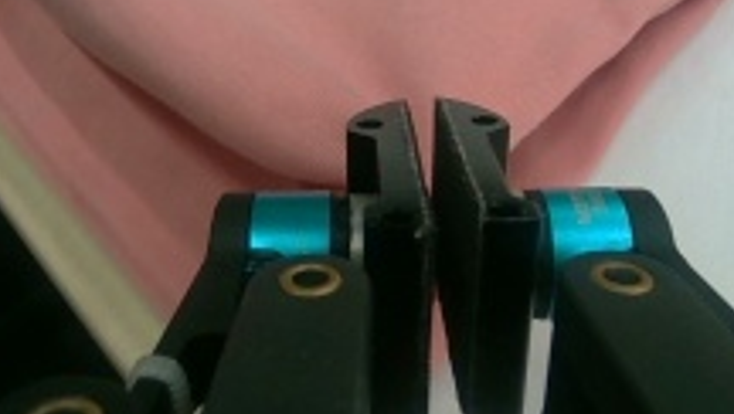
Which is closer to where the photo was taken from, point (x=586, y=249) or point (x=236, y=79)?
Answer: point (x=586, y=249)
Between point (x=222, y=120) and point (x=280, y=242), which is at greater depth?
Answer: point (x=222, y=120)
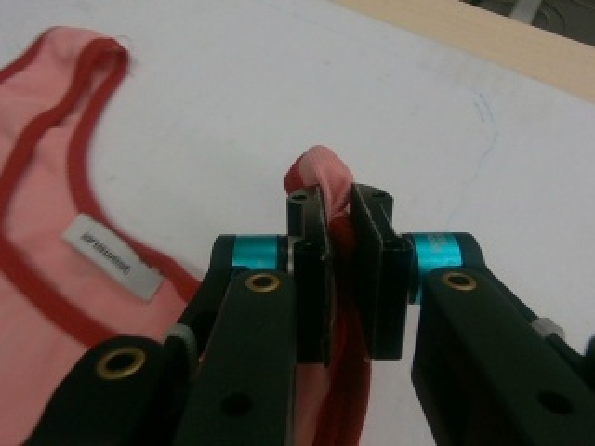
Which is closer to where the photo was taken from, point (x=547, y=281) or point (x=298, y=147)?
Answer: point (x=547, y=281)
